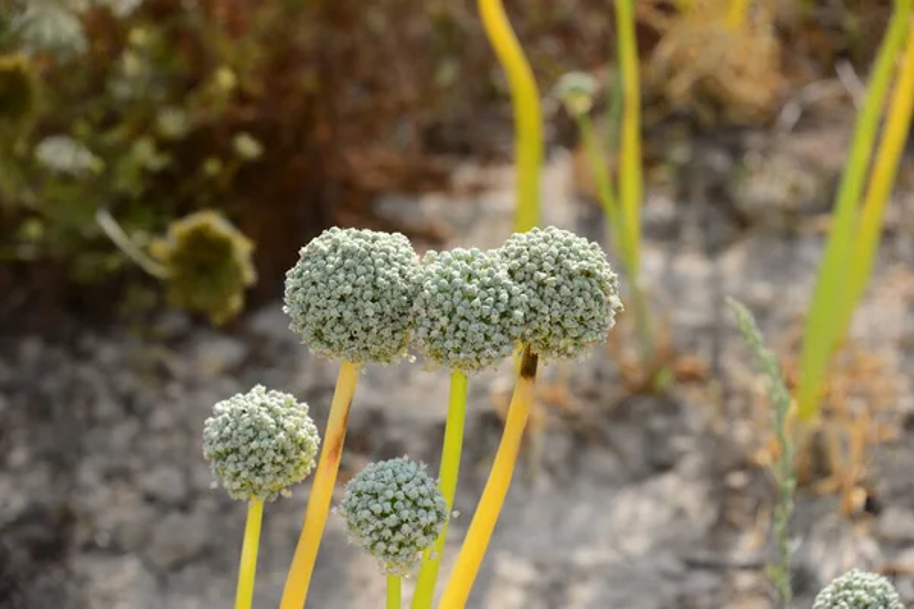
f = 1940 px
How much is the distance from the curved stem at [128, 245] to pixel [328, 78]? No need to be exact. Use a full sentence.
Going straight from the curved stem at [128, 245] to pixel [328, 78] covers 0.3 meters.
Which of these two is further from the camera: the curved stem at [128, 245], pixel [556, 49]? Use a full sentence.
In this photo, of the curved stem at [128, 245] and pixel [556, 49], the more distant one is pixel [556, 49].
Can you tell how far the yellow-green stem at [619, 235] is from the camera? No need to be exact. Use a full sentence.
The photo places the yellow-green stem at [619, 235] at a depth of 1.4 meters.
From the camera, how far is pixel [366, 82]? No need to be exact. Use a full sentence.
The camera sees pixel [366, 82] at a depth of 1.7 meters.
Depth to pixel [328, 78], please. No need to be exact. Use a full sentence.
The camera is separated from pixel [328, 78] by 1.6 meters.
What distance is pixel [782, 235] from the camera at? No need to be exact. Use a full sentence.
Judging by eye, pixel [782, 235] is 1.7 meters from the camera.
